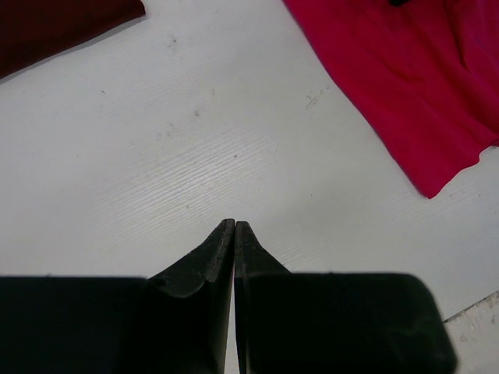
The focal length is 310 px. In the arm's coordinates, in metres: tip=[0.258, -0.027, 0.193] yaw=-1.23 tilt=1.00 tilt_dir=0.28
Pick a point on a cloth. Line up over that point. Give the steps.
Cloth: pixel (415, 64)
Where the gripper would land: (227, 226)
Offset right in the picture ≈ 0.214 m
Offset up in the picture ≈ 0.185 m
Picture right, in the arm's axes = (cos(yaw), sin(yaw)) = (cos(-1.23), sin(-1.23)) = (0.334, -0.942)
Picture up, in the arm's axes = (-sin(yaw), cos(yaw)) = (0.942, 0.334)
Move = offset right × picture right + offset up × picture up = 0.214 × (0.334, -0.942) + 0.185 × (0.942, 0.334) = (0.246, -0.140) m
New position = tip + move = (0.258, -0.027) + (0.246, -0.140) = (0.504, -0.167) m
Length of the move = √(0.246² + (-0.140)²) = 0.283 m
Lined up before the move (within 0.02 m)? 0.283 ≥ 0.02, so no
